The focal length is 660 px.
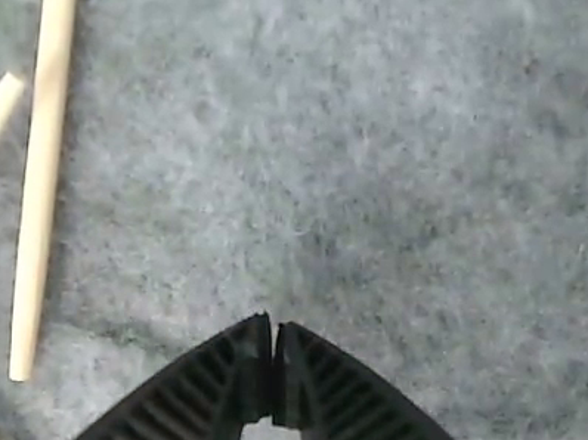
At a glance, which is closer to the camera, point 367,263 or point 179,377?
point 179,377

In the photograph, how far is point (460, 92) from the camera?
0.406ft

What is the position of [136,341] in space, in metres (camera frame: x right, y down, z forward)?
(-0.032, 0.025, 0.136)

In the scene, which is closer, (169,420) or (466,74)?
(169,420)

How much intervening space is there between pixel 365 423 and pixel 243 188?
0.054 meters

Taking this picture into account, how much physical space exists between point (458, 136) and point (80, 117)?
2.89 inches

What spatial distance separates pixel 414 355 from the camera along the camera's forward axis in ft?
0.423

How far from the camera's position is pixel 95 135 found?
133mm

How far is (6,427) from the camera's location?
0.462 ft

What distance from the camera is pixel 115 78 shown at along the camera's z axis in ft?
0.432

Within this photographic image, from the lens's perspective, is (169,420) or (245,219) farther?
(245,219)

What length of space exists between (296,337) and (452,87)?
5.5cm

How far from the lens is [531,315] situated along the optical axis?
0.411ft

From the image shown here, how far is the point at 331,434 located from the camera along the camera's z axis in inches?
3.75

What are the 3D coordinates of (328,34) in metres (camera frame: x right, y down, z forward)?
(0.007, -0.035, 0.126)

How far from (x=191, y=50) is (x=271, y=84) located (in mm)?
17

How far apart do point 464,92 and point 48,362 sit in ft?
0.325

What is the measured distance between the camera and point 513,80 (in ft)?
0.401

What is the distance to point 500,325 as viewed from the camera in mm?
126

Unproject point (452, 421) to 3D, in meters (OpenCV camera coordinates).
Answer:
(0.031, 0.040, 0.129)

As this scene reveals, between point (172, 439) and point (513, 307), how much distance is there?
0.225ft
